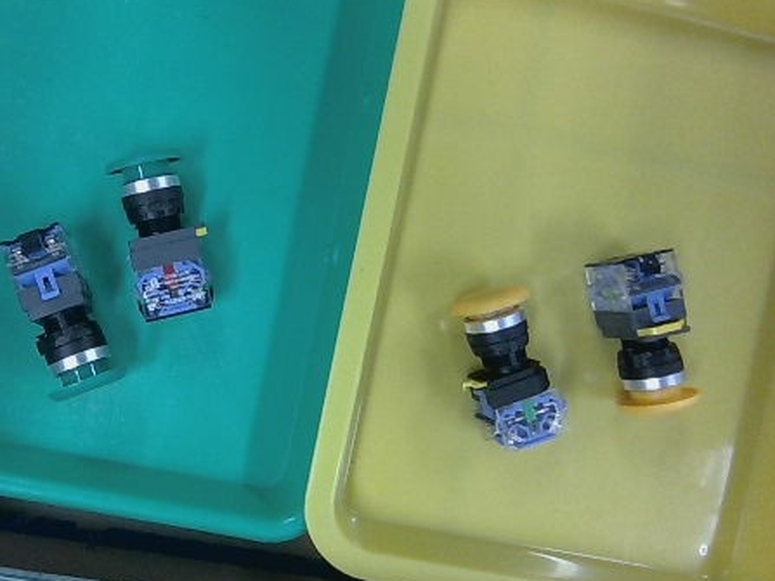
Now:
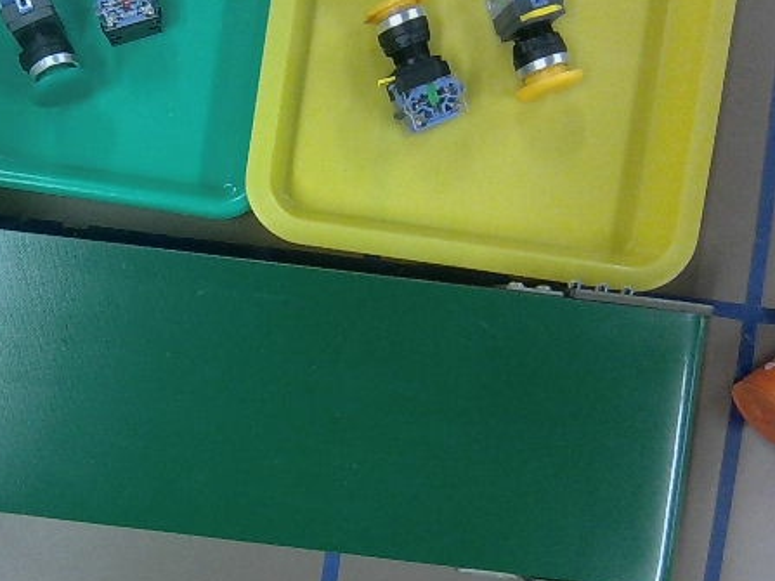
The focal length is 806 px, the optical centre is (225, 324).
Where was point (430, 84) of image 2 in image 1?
[528, 400]
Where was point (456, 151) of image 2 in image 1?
[544, 458]
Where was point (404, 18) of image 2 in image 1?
[502, 325]
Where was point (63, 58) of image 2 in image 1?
[93, 354]
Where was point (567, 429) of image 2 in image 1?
out of view
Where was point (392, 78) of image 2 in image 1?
[481, 385]
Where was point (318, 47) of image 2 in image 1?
[391, 331]
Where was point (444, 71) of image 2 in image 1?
[543, 384]
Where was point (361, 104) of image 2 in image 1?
[437, 399]
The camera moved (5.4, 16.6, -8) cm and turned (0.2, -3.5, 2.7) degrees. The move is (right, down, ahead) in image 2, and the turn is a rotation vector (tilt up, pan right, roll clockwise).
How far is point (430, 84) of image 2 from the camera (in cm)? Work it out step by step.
Match in image 1: (528, 400)
Lens distortion: small
With the camera's turn undone = (528, 400) rotated by (-0.2, 3.5, -2.7) degrees = (589, 389)
Shift in y = 389 − 84 = 305 px
Pixels from centre = 389 − 324 = 65 px
Depth = (focal length × move down − pixels from centre × move ahead) / shift = (806 × 16.6 − 65 × (-8)) / 305 = (13379.6 − (-520)) / 305 = 13899.6 / 305 = 45.6 cm
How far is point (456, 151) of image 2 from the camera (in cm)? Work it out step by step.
Match in image 1: (544, 458)
Lens distortion: small
With the camera's turn undone = (544, 458) rotated by (-0.2, 3.5, -2.7) degrees = (609, 448)
Shift in y = 448 − 151 = 297 px
Pixels from centre = 448 − 324 = 124 px
Depth = (focal length × move down − pixels from centre × move ahead) / shift = (806 × 16.6 − 124 × (-8)) / 297 = (13379.6 − (-992)) / 297 = 14371.6 / 297 = 48.4 cm
